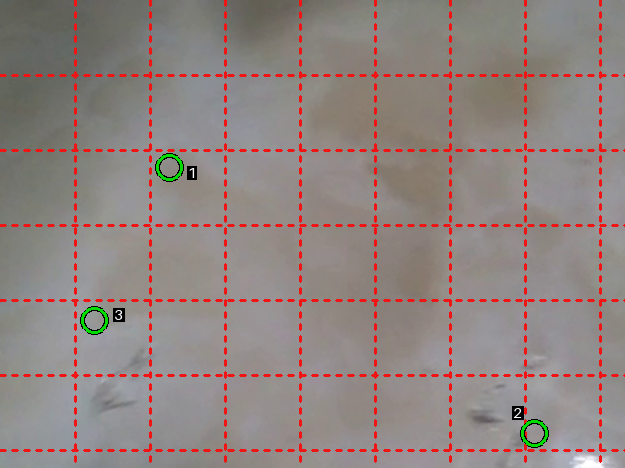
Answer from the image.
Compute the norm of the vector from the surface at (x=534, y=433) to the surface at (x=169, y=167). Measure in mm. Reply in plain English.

It comes to 95 millimeters.

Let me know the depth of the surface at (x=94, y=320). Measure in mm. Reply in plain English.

Approximately 153 millimeters.

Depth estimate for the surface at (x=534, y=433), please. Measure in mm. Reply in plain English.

I'd say 152 millimeters.

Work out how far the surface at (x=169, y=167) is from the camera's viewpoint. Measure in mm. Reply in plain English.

173 millimeters from the camera.

